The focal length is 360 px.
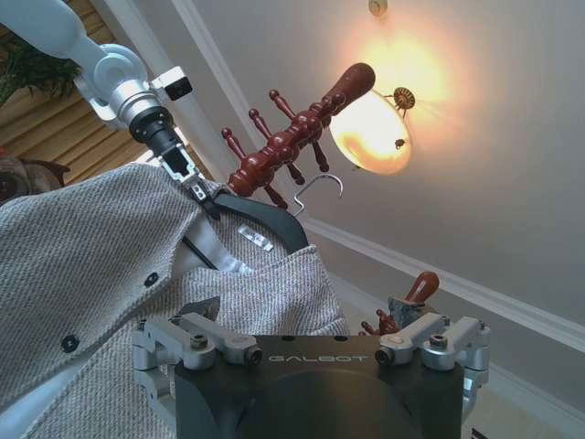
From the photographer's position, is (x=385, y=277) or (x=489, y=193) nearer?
(x=489, y=193)

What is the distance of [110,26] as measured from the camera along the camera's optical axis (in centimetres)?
404.6

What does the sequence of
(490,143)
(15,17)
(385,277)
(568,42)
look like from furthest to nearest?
(385,277) → (490,143) → (568,42) → (15,17)

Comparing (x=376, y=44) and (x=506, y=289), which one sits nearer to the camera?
(x=376, y=44)

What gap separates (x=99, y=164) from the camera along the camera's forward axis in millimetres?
4496

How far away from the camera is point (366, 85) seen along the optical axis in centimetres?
99.4

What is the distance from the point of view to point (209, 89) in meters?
3.78

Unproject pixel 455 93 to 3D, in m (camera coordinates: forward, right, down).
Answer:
(1.864, 0.876, -0.675)

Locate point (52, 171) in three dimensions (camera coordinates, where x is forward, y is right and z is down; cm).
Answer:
(387.0, -257.5, -55.6)

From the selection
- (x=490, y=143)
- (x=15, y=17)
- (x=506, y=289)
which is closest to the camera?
(x=15, y=17)

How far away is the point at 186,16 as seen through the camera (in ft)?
10.38

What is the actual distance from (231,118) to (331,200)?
1.41 meters

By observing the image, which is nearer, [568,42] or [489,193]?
[568,42]

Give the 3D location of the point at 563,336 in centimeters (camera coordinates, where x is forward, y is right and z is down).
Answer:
(237.8, 184.3, 76.3)

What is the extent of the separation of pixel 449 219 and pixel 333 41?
1.46m

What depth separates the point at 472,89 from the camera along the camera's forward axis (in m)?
1.78

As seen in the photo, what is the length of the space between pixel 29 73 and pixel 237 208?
4.22 metres

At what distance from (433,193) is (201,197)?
2334mm

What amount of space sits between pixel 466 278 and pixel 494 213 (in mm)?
892

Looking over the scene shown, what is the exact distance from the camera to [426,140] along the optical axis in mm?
2232

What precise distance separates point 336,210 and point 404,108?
1786mm

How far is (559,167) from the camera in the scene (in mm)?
1716

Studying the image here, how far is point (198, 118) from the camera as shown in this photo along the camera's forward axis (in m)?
4.46
